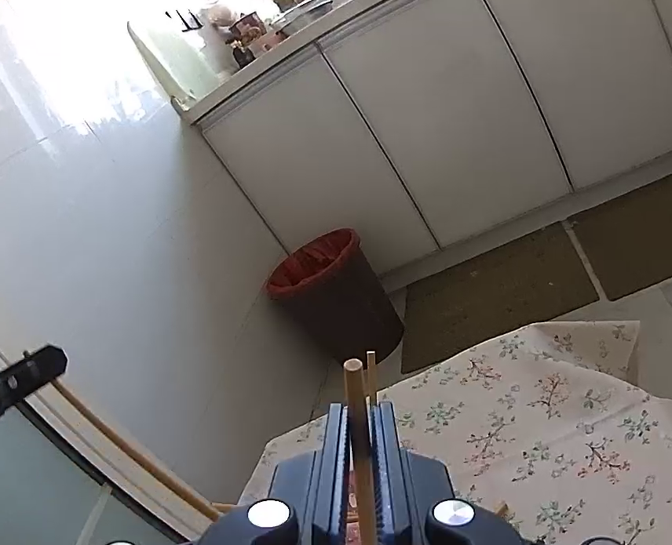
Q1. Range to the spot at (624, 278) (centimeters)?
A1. I'd estimate 93.8 cm.

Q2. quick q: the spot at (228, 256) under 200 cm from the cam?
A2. yep

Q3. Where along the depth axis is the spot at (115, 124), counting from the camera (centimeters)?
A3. It's 98.3 cm away.

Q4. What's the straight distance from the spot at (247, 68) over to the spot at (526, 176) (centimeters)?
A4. That's roughly 76.2 cm.

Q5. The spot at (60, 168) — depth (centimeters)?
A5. About 80.2 cm from the camera.

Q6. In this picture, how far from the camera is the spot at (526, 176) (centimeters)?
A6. 117.7 cm or so.

